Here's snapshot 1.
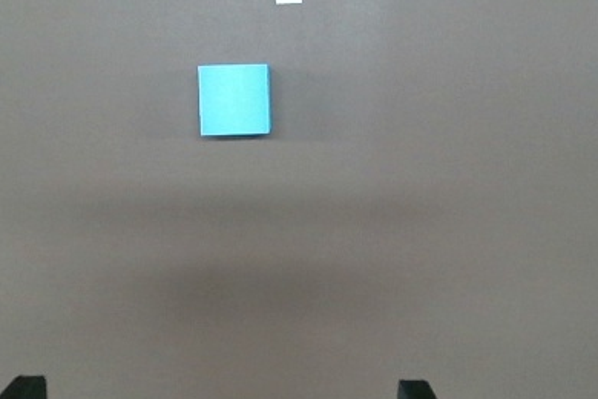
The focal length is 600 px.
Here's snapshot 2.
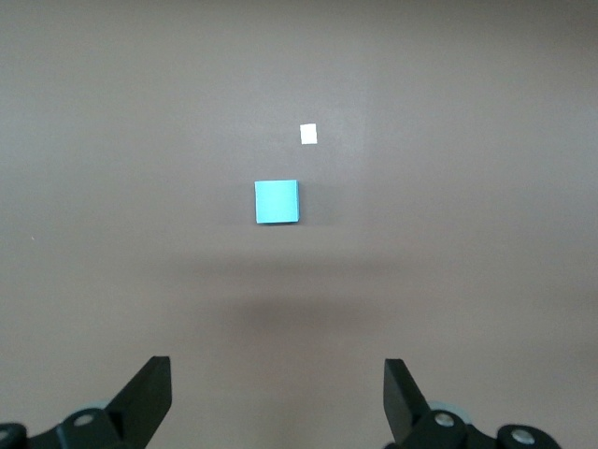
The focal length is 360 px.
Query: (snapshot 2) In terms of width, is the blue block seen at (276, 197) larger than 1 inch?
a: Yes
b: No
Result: a
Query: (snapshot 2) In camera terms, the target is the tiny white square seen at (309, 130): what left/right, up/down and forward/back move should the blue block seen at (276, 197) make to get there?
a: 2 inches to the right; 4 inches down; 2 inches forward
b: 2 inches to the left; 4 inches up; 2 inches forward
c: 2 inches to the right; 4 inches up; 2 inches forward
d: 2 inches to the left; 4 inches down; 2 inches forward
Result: c
